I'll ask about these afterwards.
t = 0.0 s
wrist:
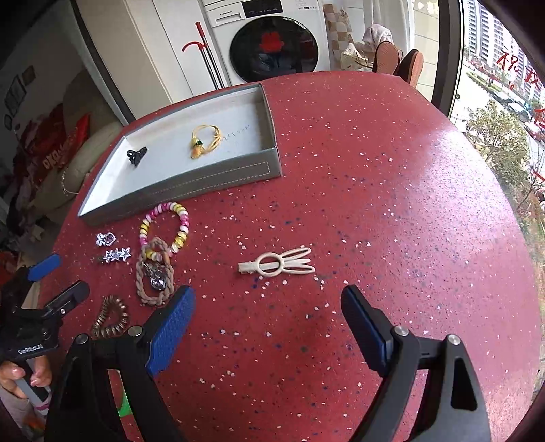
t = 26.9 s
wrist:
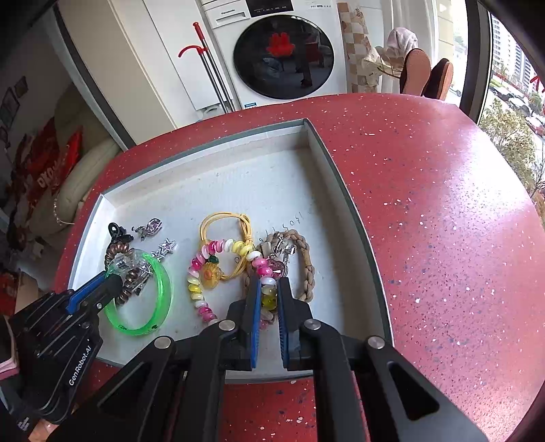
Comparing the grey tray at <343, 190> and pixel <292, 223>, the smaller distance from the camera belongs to the grey tray at <343, 190>.
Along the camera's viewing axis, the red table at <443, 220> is 0.133m out.
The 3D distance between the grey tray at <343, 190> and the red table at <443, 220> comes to 0.102m.
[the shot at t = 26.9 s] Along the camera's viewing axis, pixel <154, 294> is 0.158m out.
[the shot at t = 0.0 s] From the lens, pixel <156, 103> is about 0.836m away.
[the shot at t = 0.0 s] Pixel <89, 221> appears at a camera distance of 0.219m.
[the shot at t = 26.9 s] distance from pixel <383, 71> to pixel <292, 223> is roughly 0.873m
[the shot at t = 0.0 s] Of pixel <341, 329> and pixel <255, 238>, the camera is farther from pixel <255, 238>.
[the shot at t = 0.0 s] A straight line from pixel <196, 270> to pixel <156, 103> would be 1.103m long.
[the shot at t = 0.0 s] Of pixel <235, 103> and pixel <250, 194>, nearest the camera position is pixel <250, 194>.
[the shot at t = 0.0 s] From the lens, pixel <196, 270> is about 0.170m away.
